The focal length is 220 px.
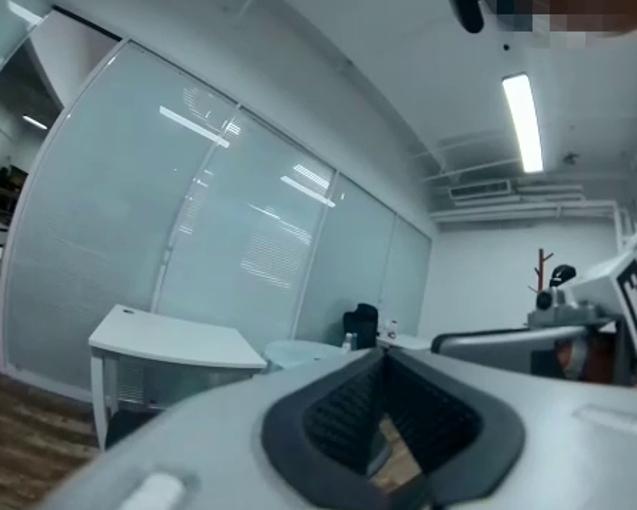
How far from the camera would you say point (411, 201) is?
3280 millimetres

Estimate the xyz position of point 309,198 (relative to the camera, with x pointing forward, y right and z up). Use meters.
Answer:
(2.213, -0.099, 0.581)

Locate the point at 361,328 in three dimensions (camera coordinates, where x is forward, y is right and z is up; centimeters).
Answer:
(237.7, 46.8, -85.1)

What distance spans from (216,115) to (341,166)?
1413mm

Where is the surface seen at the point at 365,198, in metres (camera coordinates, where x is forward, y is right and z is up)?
(2.682, 0.592, 0.735)

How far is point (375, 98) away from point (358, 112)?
0.40 metres

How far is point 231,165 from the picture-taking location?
1761 millimetres

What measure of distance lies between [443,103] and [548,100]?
1.26 meters

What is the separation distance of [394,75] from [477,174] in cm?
215.2

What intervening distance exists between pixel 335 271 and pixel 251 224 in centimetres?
104.5

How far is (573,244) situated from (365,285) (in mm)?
3367

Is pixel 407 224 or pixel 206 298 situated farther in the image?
pixel 407 224

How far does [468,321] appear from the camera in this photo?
289.7 centimetres

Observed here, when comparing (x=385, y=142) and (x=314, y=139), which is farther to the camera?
(x=385, y=142)

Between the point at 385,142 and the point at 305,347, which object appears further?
the point at 385,142

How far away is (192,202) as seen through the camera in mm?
1611

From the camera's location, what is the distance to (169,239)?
1524 mm

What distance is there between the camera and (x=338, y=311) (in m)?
2.47

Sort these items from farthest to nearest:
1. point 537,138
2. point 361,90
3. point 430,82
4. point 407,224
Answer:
point 407,224 → point 361,90 → point 430,82 → point 537,138

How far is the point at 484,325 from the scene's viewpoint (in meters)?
2.69

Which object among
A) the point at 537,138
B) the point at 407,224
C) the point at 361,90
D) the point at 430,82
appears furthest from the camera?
the point at 407,224

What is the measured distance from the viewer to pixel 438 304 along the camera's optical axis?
3.36 metres

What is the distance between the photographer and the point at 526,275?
2399 mm
